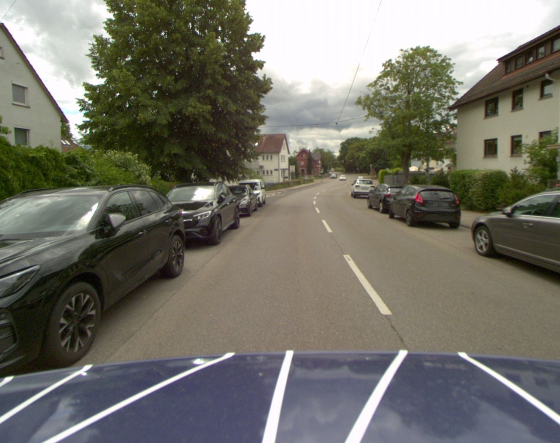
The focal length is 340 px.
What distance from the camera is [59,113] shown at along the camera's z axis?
24.6 meters

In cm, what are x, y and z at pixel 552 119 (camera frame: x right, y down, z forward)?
(1404, -522, 1635)

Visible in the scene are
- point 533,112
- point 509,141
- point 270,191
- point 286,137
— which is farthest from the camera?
point 286,137

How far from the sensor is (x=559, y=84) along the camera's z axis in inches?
619

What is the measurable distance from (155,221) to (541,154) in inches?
697

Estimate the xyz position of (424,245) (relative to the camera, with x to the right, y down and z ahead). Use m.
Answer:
(3.89, 0.62, 9.03)

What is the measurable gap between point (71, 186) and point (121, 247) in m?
7.11

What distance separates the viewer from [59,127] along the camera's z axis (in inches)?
979

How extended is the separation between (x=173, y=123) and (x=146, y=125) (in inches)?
58.4

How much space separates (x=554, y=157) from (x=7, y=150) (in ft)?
67.3

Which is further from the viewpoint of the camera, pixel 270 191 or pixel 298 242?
pixel 270 191

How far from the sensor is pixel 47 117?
23567 mm

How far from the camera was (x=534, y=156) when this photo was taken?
15.5 meters

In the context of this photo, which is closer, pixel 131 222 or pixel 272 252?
pixel 131 222

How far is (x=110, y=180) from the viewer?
11.8 m

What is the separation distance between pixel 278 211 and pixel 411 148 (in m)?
15.7

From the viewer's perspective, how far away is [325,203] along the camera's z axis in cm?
2322

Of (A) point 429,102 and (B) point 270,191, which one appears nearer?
(A) point 429,102

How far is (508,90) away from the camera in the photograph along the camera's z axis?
61.4 feet

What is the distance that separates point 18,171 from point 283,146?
6520 centimetres

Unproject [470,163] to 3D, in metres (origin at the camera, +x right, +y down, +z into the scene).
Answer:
(14.48, -4.39, 24.73)

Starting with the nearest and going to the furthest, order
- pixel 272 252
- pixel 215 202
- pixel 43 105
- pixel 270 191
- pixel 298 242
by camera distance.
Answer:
1. pixel 272 252
2. pixel 298 242
3. pixel 215 202
4. pixel 43 105
5. pixel 270 191

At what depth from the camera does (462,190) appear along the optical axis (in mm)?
16941
